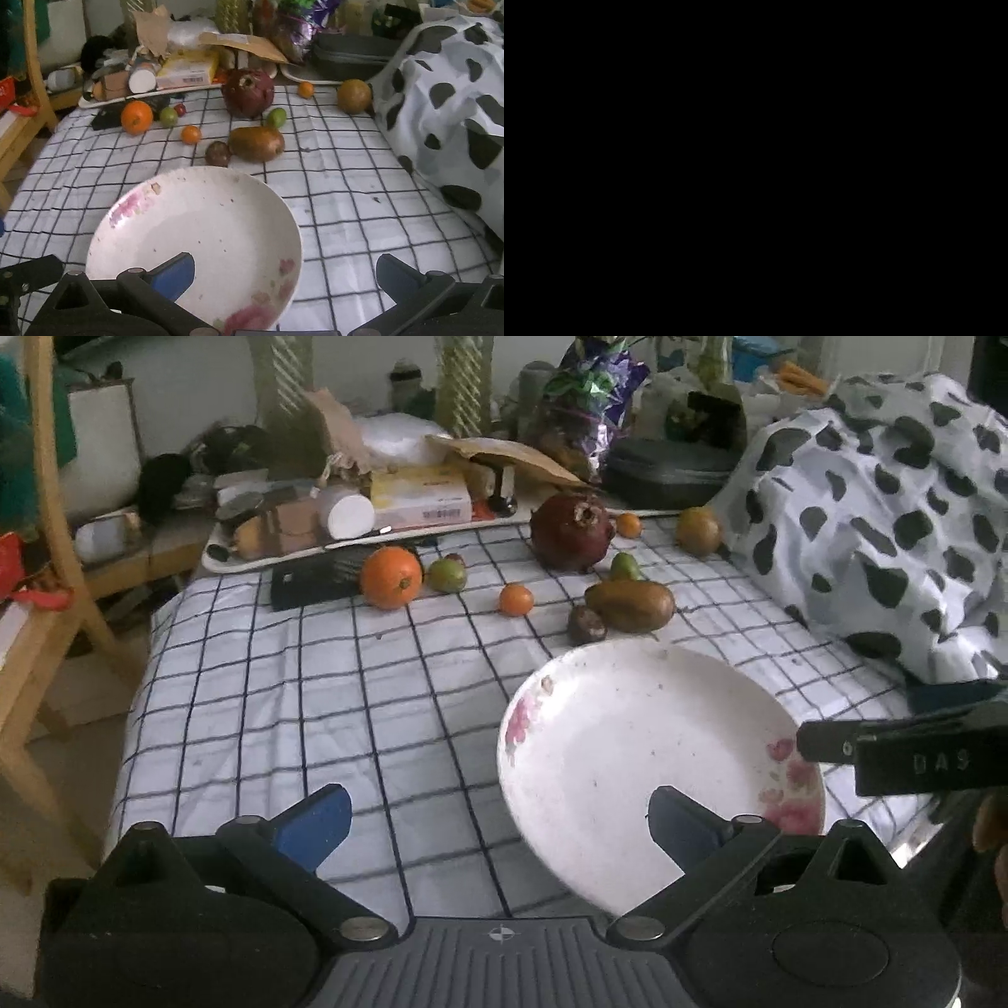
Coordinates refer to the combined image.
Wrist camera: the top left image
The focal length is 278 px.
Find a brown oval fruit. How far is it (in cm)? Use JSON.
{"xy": [257, 144], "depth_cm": 32.0}
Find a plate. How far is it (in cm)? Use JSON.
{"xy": [149, 238], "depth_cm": 25.4}
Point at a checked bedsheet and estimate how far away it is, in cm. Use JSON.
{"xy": [364, 197], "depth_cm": 30.3}
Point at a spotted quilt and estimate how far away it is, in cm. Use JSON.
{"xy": [494, 97], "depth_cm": 32.8}
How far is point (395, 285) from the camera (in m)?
0.106
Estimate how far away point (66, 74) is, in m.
0.677
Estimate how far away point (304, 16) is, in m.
0.454
